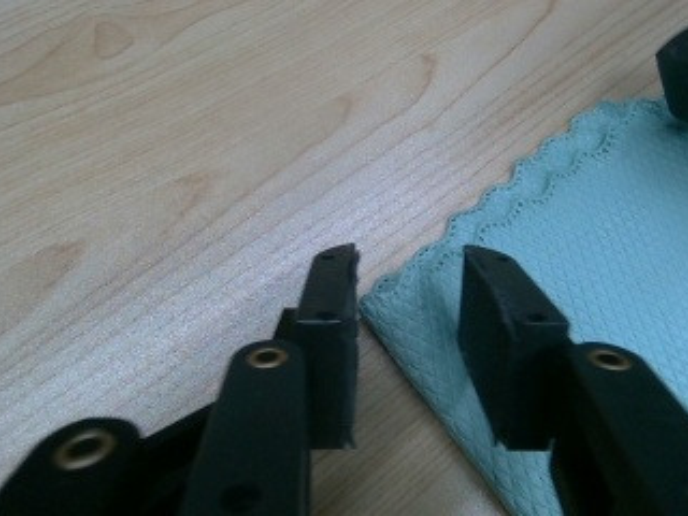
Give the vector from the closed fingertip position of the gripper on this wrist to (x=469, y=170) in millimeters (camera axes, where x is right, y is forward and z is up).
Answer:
(22, 19, 33)

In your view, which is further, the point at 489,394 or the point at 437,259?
the point at 437,259

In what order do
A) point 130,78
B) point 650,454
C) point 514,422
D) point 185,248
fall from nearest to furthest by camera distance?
point 650,454
point 514,422
point 185,248
point 130,78

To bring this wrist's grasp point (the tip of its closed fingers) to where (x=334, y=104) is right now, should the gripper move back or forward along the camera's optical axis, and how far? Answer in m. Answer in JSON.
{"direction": "forward", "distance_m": 0.026}

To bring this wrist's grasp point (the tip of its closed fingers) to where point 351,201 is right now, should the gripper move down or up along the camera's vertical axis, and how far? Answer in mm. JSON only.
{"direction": "up", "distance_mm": 23}

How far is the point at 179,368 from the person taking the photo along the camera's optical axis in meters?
0.105

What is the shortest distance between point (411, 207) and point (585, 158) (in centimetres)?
5.4

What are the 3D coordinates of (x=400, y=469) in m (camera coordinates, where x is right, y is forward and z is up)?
(0.012, 0.099, -0.045)

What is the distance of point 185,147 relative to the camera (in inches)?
5.08

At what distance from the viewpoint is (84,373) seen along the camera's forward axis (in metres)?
0.103

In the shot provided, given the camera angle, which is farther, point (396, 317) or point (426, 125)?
point (426, 125)

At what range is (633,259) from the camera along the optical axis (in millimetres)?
108

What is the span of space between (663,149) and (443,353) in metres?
0.096

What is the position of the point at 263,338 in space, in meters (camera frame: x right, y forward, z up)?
(-0.019, 0.109, -0.019)

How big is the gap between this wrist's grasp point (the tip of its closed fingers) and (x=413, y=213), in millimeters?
24

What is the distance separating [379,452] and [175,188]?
8.3 centimetres

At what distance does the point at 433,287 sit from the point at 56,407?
83mm

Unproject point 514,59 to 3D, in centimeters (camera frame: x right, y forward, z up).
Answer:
(5.7, 15.3, 6.6)

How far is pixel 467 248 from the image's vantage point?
3.62 inches

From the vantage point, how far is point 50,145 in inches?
4.96

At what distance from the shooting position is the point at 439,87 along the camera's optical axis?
0.476ft

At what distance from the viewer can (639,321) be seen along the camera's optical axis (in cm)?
10.0

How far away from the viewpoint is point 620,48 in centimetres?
15.9

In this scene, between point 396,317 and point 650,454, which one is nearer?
point 650,454

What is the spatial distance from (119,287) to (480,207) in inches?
3.56

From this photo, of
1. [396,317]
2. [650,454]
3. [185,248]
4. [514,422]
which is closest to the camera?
[650,454]

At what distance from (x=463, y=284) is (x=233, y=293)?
0.179 feet
